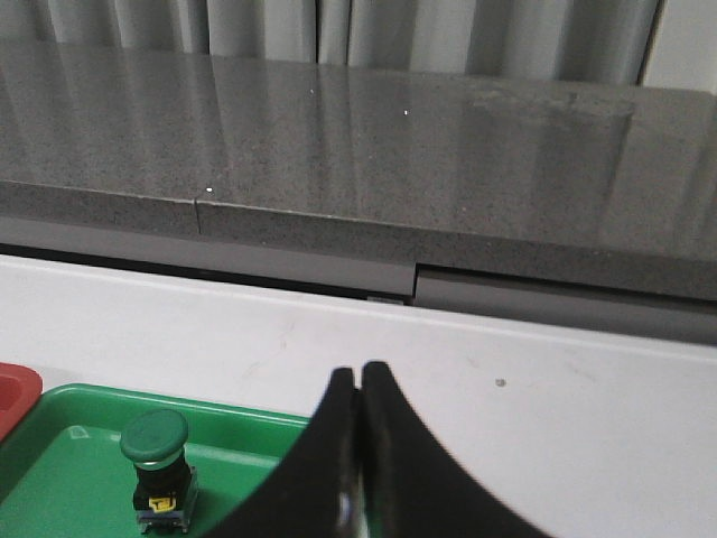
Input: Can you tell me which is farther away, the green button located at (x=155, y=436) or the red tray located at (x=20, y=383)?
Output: The red tray
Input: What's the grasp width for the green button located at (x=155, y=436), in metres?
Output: 0.038 metres
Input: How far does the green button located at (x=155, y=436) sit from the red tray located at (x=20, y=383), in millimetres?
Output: 166 millimetres
